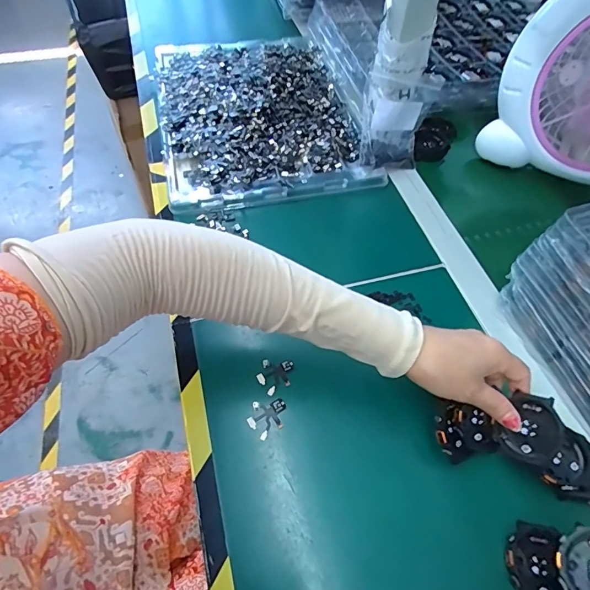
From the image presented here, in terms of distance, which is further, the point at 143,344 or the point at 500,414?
the point at 143,344

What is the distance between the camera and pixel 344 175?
0.54 m

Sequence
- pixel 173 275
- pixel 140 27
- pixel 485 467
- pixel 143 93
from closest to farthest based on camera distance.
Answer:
1. pixel 173 275
2. pixel 485 467
3. pixel 143 93
4. pixel 140 27

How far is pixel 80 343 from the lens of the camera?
0.25 metres

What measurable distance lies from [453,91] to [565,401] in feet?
1.59

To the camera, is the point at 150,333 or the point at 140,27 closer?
the point at 140,27

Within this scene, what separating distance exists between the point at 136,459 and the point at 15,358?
38.2 cm

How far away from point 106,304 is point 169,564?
1.154 feet

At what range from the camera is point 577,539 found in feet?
0.93

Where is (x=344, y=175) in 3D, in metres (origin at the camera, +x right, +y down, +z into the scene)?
(0.064, -0.156, 0.539)

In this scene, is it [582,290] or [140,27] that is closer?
[582,290]

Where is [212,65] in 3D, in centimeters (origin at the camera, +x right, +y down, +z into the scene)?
(-13.6, -37.7, 67.9)

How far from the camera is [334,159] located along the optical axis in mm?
553

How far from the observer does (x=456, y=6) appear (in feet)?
2.67

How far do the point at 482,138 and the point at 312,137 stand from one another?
238mm

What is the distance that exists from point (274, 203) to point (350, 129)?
6.93 inches

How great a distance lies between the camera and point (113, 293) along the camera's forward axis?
25.5cm

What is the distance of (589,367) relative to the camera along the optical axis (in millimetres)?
358

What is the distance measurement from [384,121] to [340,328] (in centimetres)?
36.9

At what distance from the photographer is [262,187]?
511 mm

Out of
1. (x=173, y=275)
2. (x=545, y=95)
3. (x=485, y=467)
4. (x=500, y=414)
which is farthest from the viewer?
(x=545, y=95)

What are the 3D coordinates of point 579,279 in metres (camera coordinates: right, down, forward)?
(0.240, -0.013, 0.348)

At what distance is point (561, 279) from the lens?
0.37 m
